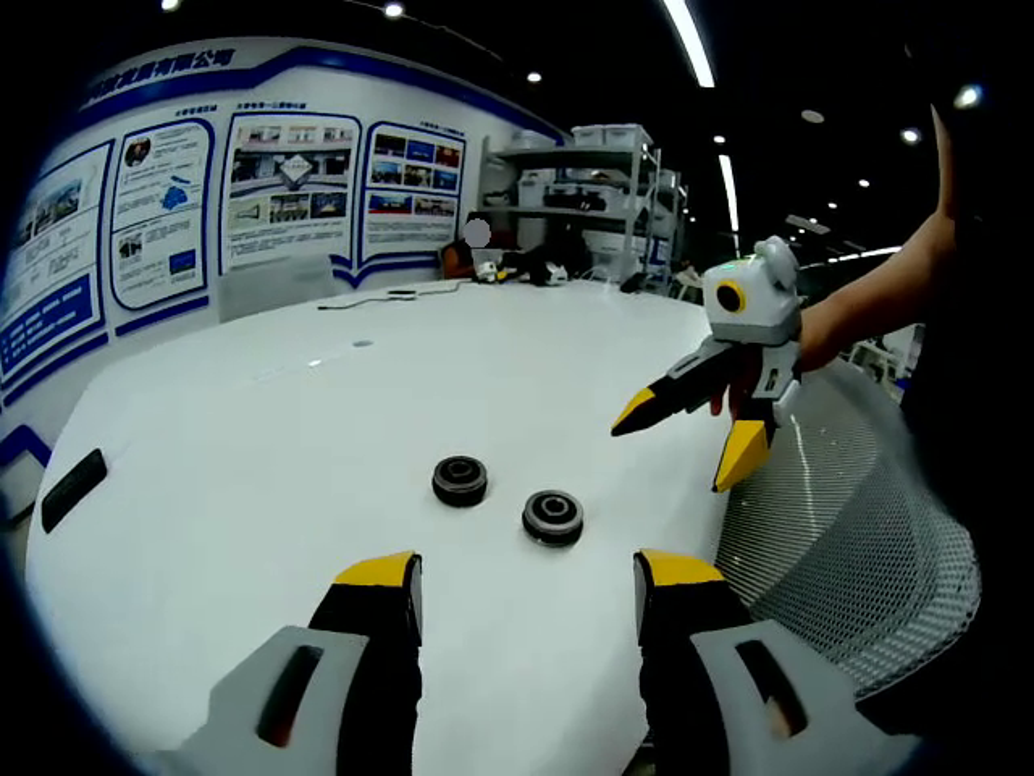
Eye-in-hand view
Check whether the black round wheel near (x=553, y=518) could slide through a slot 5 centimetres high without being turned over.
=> yes
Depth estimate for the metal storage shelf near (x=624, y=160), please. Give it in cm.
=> 213.6 centimetres
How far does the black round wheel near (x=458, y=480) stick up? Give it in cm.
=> 2.1 centimetres
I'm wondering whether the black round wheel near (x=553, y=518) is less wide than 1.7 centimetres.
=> no
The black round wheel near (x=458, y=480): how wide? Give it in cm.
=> 4.2 centimetres
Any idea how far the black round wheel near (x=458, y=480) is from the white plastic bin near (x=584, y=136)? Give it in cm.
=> 288.7 centimetres
